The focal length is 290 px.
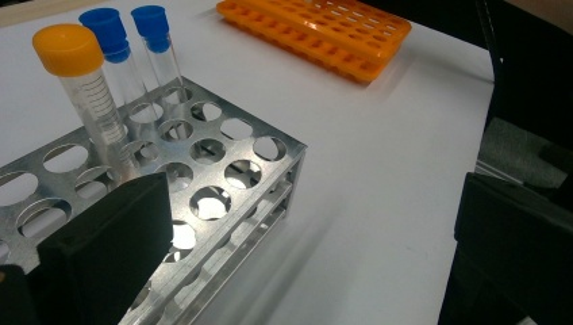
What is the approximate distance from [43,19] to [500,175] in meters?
1.522

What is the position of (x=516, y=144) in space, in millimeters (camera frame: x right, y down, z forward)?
(1119, -86, 1402)

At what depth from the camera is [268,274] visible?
0.192m

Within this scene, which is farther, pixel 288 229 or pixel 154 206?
pixel 288 229

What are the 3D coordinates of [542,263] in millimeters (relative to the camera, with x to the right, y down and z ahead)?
(54, 21, 61)

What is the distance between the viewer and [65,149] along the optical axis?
0.147 metres

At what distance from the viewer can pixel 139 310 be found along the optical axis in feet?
0.330

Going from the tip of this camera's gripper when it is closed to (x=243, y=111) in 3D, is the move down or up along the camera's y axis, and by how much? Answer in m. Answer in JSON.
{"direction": "up", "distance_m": 0.037}

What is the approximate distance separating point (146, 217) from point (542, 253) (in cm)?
9.0

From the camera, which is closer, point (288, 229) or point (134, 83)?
point (134, 83)

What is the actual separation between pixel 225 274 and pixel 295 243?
0.057 m

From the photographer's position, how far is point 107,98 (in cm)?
13.2

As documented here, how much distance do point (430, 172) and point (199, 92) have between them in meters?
0.220

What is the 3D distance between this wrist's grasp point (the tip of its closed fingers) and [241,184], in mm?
50

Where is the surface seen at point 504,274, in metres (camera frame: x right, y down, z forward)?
(0.052, 0.027, 0.069)

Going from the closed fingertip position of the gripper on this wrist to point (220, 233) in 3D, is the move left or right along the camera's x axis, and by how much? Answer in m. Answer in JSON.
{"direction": "left", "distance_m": 0.039}

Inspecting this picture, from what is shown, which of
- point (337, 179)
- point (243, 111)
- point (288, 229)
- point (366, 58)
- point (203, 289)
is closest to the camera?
point (203, 289)

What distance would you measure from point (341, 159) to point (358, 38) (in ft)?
0.527

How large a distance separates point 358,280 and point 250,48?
0.301 m

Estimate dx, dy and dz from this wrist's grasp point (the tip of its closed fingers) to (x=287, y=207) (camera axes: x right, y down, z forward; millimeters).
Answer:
(-9, 26, 97)

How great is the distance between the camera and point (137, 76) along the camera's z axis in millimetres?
153

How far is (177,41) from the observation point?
0.359 meters

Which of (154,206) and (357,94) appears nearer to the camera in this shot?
(154,206)

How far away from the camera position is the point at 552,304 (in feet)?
0.197

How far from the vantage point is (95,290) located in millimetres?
58

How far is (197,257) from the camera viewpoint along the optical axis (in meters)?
0.118

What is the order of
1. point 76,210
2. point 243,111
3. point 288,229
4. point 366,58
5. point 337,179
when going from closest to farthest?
point 76,210 → point 243,111 → point 288,229 → point 337,179 → point 366,58
